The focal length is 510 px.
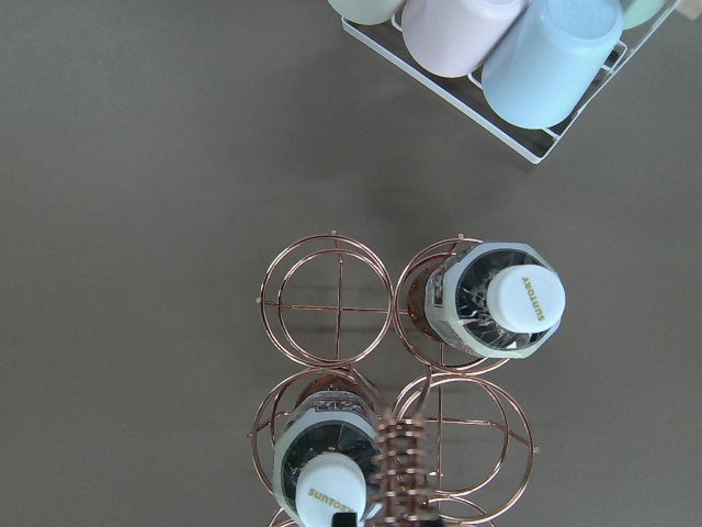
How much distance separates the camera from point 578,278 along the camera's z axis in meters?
0.46

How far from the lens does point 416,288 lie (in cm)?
41.9

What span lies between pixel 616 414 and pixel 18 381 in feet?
1.82

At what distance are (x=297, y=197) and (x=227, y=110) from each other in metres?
0.11

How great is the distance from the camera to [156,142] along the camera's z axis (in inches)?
19.37

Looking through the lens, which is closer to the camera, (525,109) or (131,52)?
(525,109)

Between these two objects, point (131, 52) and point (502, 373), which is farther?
point (131, 52)

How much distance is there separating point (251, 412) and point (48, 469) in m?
0.20

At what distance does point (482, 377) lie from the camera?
45.8cm

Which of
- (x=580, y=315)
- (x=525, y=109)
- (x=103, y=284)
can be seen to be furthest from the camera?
(x=103, y=284)

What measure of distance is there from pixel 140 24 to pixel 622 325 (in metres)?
0.54

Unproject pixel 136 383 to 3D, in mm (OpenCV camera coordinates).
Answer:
(-202, 110, 479)

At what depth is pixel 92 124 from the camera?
0.50 meters

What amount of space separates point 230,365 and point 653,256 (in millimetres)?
395

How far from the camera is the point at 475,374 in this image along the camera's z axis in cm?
45.8

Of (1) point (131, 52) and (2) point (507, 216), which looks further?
(1) point (131, 52)

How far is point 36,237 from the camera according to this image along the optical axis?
1.618 feet

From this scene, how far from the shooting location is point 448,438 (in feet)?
1.50

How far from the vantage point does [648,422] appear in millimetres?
447

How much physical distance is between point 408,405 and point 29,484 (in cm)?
36.5

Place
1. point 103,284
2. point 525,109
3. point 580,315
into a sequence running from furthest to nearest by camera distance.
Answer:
point 103,284, point 580,315, point 525,109

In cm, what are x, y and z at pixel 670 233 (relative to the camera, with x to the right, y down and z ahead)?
(28.5, -3.0, 45.5)

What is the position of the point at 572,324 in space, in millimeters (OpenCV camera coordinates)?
(197, 52, 456)
